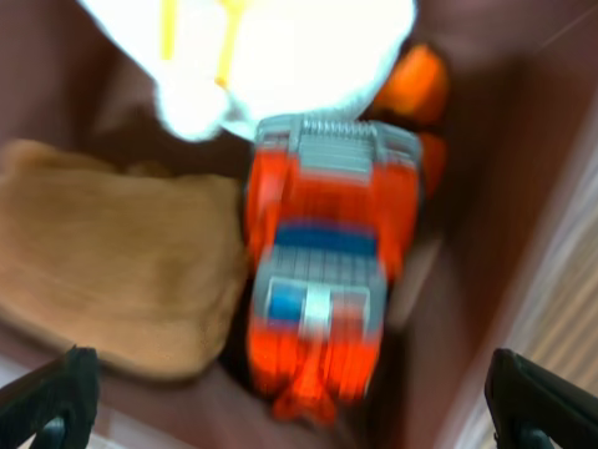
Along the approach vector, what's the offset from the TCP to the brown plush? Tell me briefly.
About 3.9cm, forward only.
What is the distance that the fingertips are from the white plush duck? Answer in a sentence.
I estimate 9.4cm.
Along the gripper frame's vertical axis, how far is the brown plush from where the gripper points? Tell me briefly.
Looks like 0.9cm up.
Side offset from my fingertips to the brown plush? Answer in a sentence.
That's 6.1cm to the left.
